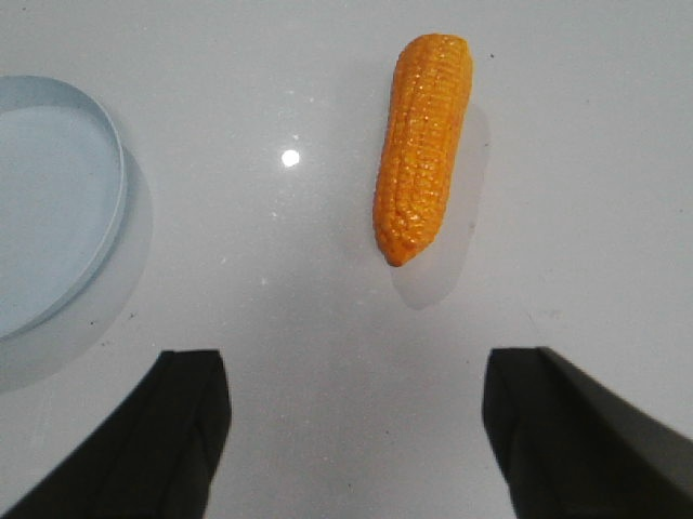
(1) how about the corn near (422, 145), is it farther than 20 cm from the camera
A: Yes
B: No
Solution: A: Yes
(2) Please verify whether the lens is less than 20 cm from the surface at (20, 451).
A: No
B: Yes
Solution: A: No
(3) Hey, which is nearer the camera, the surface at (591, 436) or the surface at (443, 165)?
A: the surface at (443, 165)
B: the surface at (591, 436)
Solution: B: the surface at (591, 436)
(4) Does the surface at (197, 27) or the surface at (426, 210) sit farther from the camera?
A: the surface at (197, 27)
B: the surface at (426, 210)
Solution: A: the surface at (197, 27)
